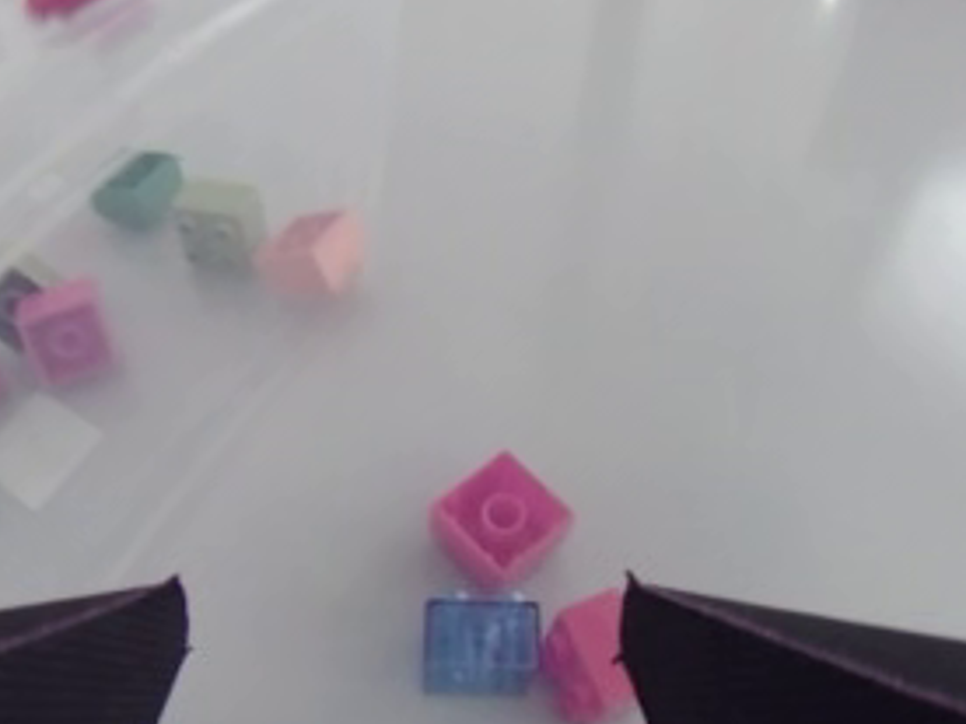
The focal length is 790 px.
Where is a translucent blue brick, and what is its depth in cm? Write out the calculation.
Pixel: (484, 631)
Endpoints: (425, 645), (537, 645)
Size in pixels = 537 - 425 = 112 px
True size ≈ 3.1 cm
Depth = focal length * true size / size in pixels = 790 * 3.1 / 112 = 21.9 cm
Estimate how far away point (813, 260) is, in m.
0.331
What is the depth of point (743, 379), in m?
0.292
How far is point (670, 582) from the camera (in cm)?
24.4
